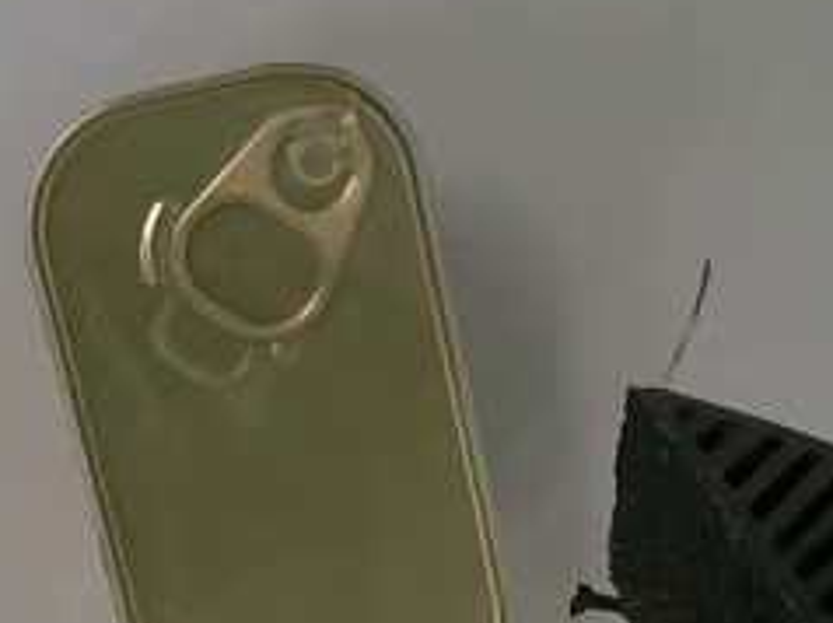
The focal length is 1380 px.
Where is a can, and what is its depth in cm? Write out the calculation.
Pixel: (306, 491)
Edges: (86, 463), (461, 374)
Size in pixels = √((461 - 86)² + (463 - 374)²) = 385 px
Actual size ≈ 5.5 cm
Depth = focal length · actual size / size in pixels = 1380 · 5.5 / 385 = 19.7 cm
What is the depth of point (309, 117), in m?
0.190
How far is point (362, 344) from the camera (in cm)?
19.7
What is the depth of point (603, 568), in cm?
25.4
